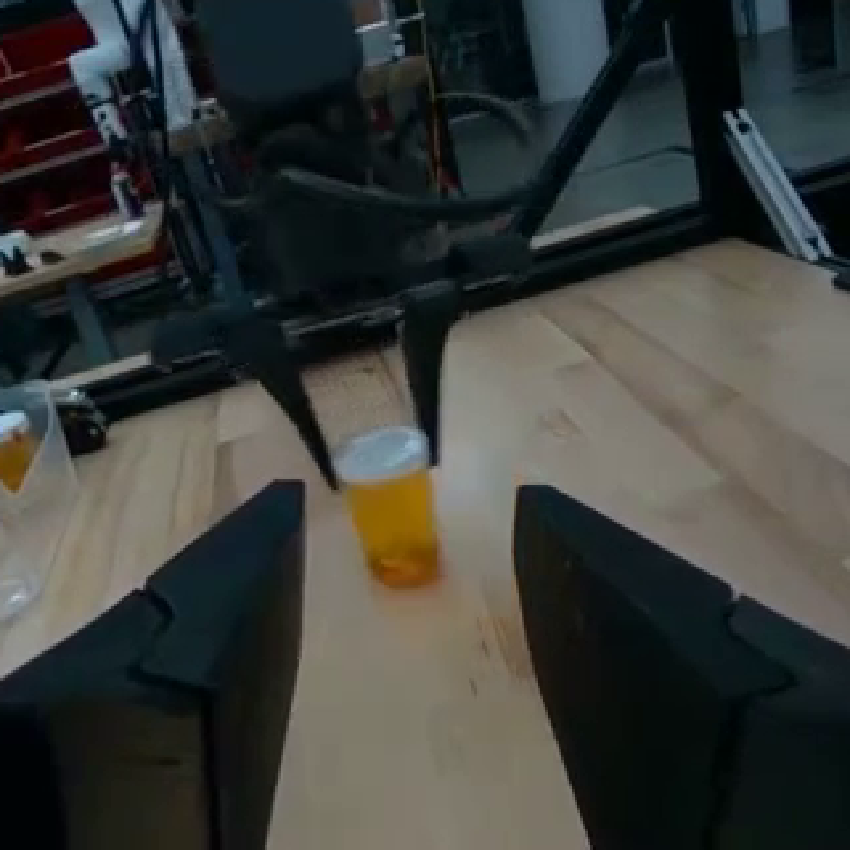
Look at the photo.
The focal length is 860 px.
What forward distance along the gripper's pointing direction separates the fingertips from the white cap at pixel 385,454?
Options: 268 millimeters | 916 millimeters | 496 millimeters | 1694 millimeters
268 millimeters
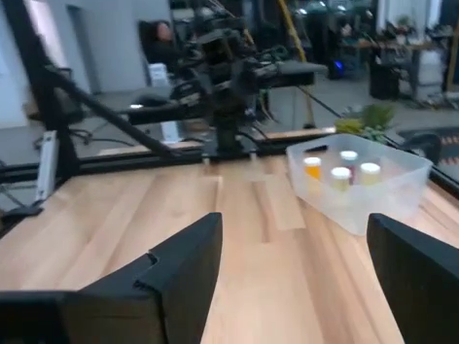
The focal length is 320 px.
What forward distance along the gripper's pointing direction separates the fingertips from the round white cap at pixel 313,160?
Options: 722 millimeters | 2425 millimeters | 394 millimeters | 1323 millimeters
394 millimeters
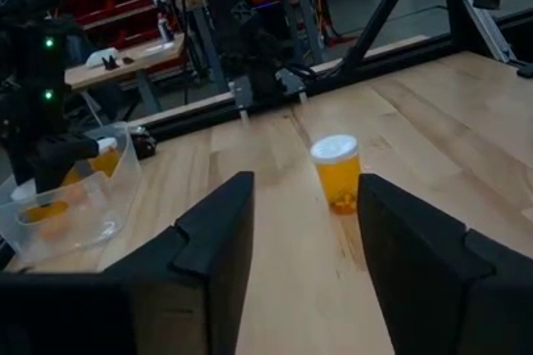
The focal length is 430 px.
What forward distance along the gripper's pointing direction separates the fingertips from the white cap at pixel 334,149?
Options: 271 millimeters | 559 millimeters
271 millimeters
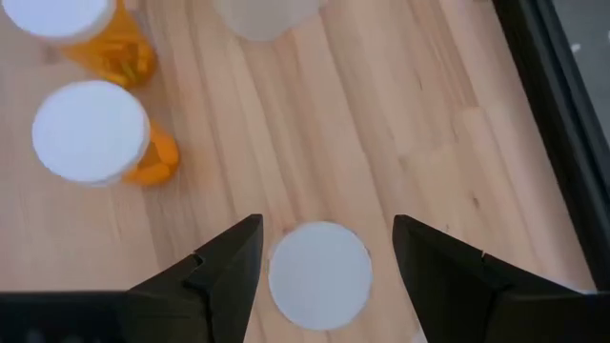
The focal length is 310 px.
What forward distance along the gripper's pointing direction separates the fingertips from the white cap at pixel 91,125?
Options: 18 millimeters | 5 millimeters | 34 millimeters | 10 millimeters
34 millimeters
